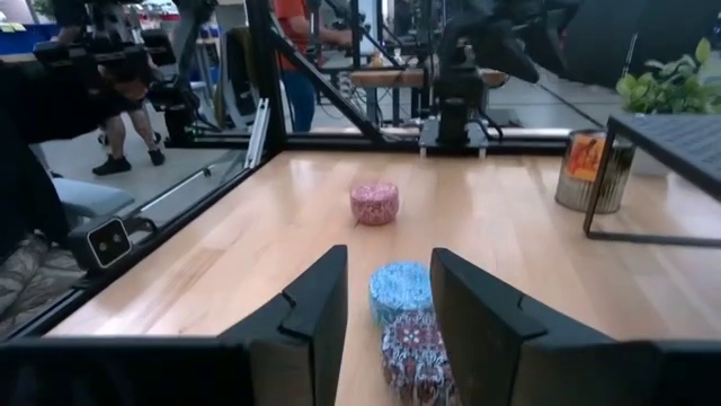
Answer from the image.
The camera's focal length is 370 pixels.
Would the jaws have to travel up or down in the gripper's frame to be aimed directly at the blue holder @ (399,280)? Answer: Shift down.
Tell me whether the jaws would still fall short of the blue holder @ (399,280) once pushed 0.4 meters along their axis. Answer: no
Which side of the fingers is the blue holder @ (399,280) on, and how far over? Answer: Close to 2.1 centimeters right.
